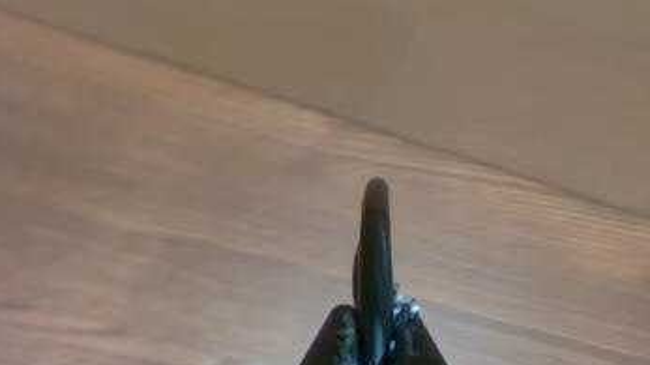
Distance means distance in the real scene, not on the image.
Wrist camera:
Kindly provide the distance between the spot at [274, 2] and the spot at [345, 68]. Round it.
9 cm.
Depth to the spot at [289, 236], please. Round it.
55 cm.
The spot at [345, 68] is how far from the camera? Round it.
57 cm.
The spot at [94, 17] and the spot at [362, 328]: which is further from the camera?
The spot at [94, 17].
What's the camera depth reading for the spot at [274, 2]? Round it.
52 cm.
